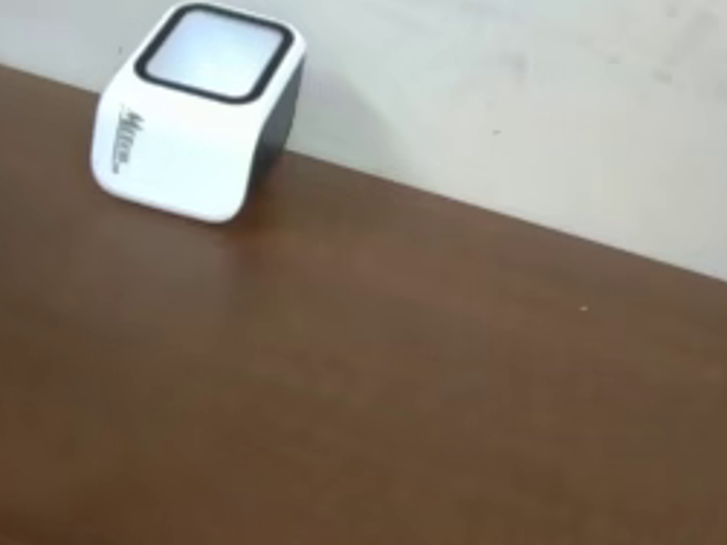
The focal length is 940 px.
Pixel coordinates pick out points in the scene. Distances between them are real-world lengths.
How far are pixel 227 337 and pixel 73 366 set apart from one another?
0.071 m

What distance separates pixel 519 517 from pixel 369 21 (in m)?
0.358

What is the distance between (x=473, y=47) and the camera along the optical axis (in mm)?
596

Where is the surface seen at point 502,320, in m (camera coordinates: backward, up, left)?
(-0.508, -0.026, -0.076)

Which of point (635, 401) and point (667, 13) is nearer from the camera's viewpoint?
point (635, 401)

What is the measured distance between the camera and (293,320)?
1.541 feet

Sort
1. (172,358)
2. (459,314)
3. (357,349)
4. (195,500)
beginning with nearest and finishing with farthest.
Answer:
(195,500)
(172,358)
(357,349)
(459,314)

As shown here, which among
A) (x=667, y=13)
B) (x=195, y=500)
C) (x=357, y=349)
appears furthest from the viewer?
(x=667, y=13)

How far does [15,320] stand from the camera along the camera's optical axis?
0.426 m

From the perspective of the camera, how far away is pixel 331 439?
39.1cm

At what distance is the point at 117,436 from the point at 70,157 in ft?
0.860

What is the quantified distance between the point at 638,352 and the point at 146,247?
0.269m

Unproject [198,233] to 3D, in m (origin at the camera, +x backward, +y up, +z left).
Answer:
(-0.527, 0.021, 0.090)

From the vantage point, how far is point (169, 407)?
39.2cm

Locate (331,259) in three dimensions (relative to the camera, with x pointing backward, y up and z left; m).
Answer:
(-0.533, 0.007, 0.017)

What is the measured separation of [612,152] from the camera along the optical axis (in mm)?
599

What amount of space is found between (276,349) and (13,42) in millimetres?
377

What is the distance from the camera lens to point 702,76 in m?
0.564

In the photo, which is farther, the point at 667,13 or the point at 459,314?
the point at 667,13

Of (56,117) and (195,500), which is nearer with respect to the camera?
(195,500)

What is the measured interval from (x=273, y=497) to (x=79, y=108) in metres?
0.388

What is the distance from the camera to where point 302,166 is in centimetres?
63.6

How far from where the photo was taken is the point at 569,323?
51.8 centimetres
